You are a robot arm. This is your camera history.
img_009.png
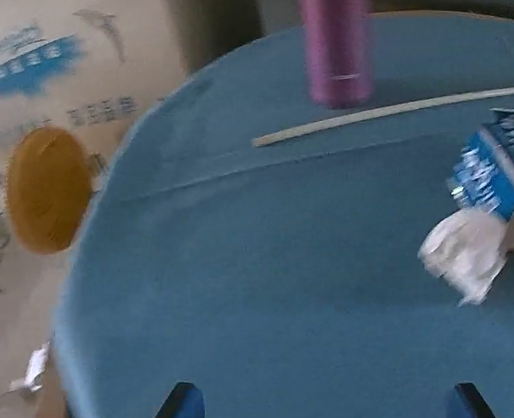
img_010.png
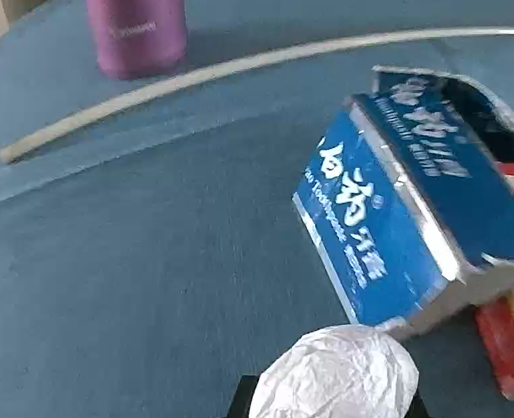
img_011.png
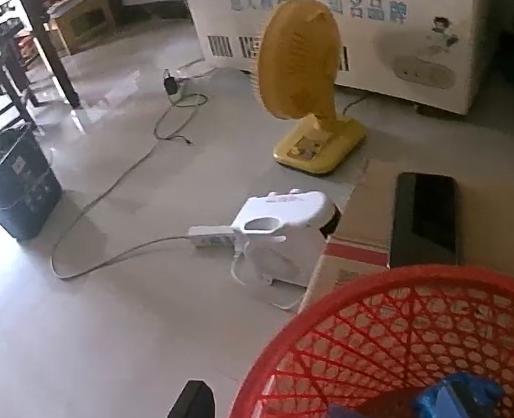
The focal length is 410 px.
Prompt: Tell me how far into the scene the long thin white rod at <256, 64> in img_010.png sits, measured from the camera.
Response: 244 millimeters.

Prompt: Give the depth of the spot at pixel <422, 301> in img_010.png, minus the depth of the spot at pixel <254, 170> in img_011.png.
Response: -1057 millimeters.

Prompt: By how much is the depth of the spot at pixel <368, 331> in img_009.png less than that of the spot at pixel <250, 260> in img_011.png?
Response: 620 millimeters.

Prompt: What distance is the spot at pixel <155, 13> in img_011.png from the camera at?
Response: 2580 millimeters.

